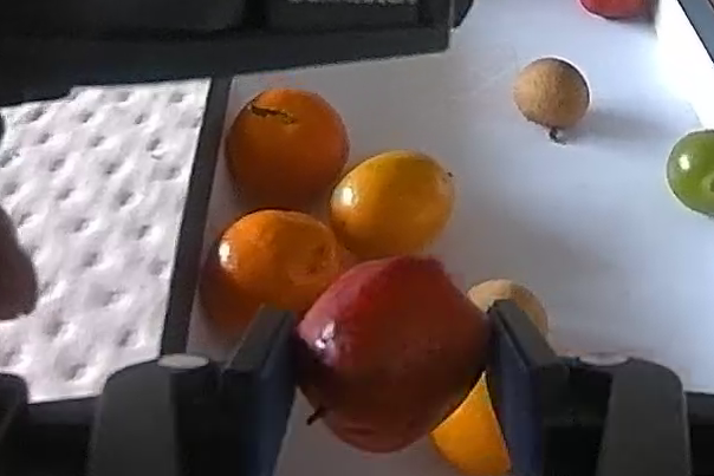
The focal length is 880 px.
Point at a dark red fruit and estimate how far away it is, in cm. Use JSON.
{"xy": [390, 371], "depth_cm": 11.3}
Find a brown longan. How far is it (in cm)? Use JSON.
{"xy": [552, 90], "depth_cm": 30.4}
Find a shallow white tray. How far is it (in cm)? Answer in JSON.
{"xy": [621, 282], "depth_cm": 25.6}
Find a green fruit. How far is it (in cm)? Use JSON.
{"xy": [709, 173], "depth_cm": 26.2}
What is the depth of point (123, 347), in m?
0.255
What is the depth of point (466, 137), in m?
0.318
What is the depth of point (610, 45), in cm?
35.8
